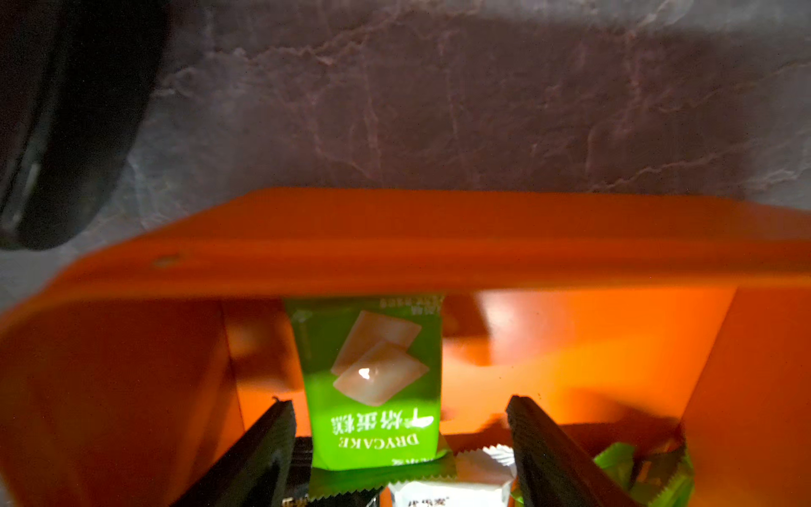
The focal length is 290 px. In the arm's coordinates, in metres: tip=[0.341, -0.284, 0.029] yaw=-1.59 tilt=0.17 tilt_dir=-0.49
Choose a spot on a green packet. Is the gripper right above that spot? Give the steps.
Green packet: at (367, 342)
Spot straight below the gripper: (403, 413)
Error right in the picture ≈ -0.010 m
Error up in the picture ≈ 0.028 m
Picture right, in the arm's axes = (cos(yaw), sin(yaw)) = (cos(-1.59), sin(-1.59)) = (-0.019, -1.000)
Picture up, in the arm's axes = (-sin(yaw), cos(yaw)) = (1.000, -0.019)
Move = error right × picture right + error up × picture up = -0.010 × (-0.019, -1.000) + 0.028 × (1.000, -0.019) = (0.028, 0.009) m
New position = tip + move = (0.341, -0.284) + (0.028, 0.009) = (0.369, -0.275) m
Distance to move = √(0.028² + 0.009²) = 0.029 m
Lined up (within 0.02 m)? 0.029 ≥ 0.02, so no
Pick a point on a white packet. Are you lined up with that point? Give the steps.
White packet: at (480, 486)
Spot straight below the gripper: (403, 413)
Error right in the picture ≈ 0.031 m
Error up in the picture ≈ -0.038 m
Picture right, in the arm's axes = (cos(yaw), sin(yaw)) = (cos(-1.59), sin(-1.59)) = (-0.019, -1.000)
Picture up, in the arm's axes = (-sin(yaw), cos(yaw)) = (1.000, -0.019)
Move = error right × picture right + error up × picture up = 0.031 × (-0.019, -1.000) + (-0.038) × (1.000, -0.019) = (-0.039, -0.030) m
New position = tip + move = (0.341, -0.284) + (-0.039, -0.030) = (0.302, -0.314) m
Distance to move = √((-0.039)² + (-0.030)²) = 0.049 m
Lined up (within 0.02 m)? 0.049 ≥ 0.02, so no
